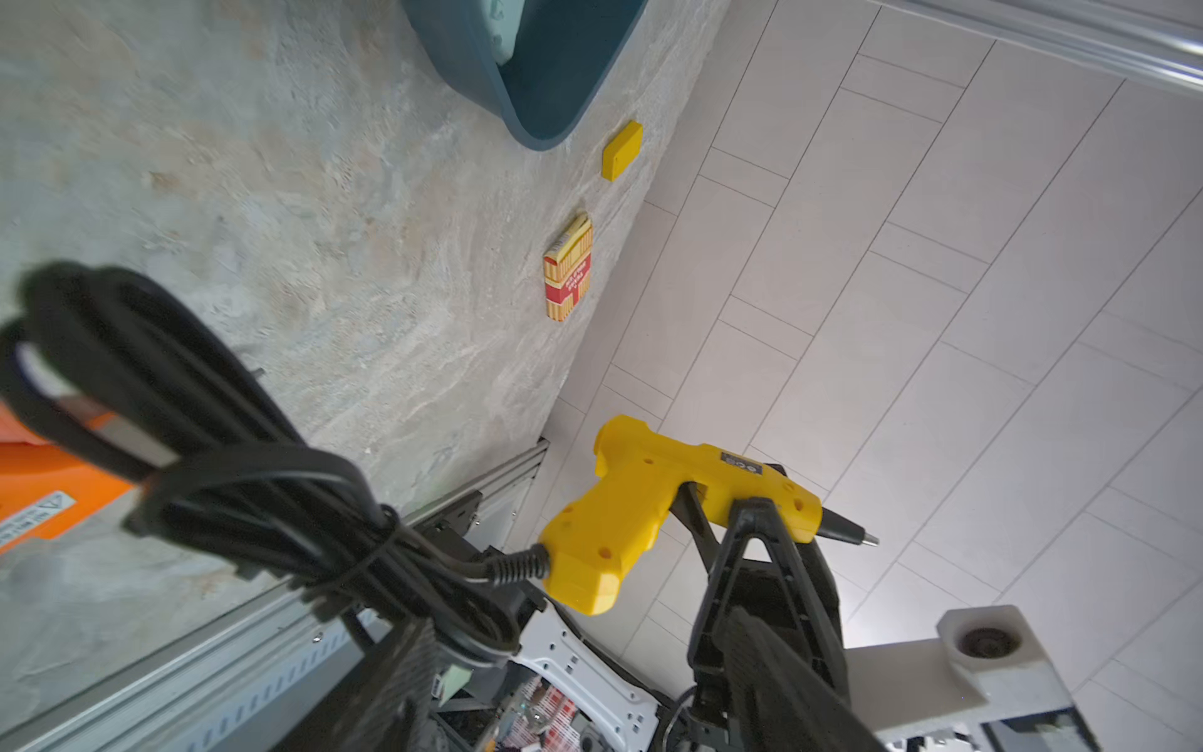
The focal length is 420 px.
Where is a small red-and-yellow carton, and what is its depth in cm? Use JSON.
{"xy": [566, 259], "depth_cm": 43.5}
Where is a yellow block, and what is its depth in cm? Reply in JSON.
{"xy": [620, 152], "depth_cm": 43.4}
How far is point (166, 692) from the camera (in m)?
0.268
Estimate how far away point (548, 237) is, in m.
0.415
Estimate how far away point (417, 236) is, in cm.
27.0
